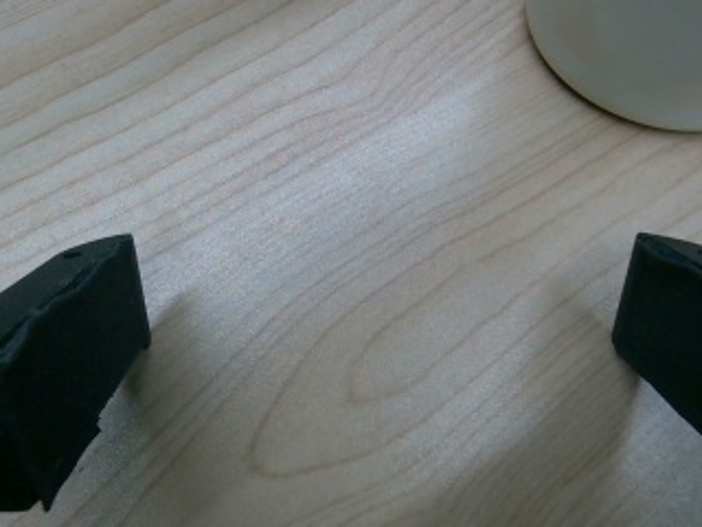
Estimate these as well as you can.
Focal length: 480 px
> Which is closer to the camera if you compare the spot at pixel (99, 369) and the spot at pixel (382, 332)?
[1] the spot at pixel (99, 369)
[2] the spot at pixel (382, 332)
1
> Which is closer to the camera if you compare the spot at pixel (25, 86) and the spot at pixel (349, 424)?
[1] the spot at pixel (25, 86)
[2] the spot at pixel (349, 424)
2
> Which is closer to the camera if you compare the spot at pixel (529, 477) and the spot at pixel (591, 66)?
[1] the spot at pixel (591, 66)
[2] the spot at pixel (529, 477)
2
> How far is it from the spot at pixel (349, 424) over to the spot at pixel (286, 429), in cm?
1.2 centimeters
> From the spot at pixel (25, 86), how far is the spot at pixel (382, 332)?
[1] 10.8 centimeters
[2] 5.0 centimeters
1
